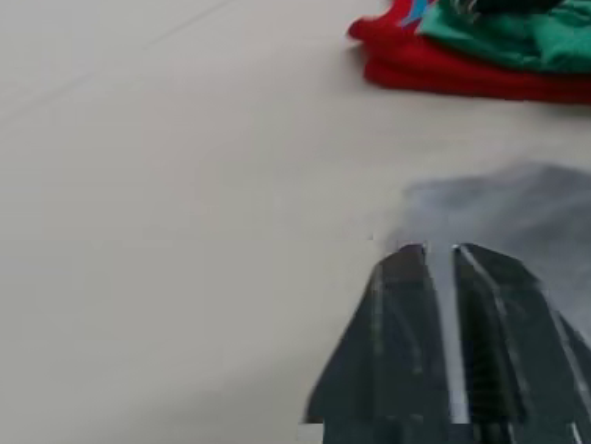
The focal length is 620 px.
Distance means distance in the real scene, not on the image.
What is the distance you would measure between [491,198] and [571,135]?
0.078m

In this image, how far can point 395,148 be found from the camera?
1.000 feet

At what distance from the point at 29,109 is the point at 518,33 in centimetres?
27.7

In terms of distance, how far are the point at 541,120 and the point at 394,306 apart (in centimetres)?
28.0

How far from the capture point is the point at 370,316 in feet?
0.247

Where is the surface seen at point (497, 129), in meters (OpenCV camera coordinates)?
(0.106, -0.049, 0.316)

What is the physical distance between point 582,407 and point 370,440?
0.074ft

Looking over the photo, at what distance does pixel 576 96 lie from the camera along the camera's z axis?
1.074 ft

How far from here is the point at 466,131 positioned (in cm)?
31.6

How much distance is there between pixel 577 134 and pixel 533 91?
4.0 centimetres

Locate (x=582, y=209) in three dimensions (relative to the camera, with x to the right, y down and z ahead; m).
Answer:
(0.124, -0.005, 0.255)

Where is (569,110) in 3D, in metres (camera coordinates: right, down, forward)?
(0.151, -0.062, 0.326)

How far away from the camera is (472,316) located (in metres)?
0.077

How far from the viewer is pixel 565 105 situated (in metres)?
0.331

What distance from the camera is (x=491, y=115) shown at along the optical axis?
32.6cm

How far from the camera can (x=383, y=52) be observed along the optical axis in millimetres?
361

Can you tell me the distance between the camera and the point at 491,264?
0.271ft
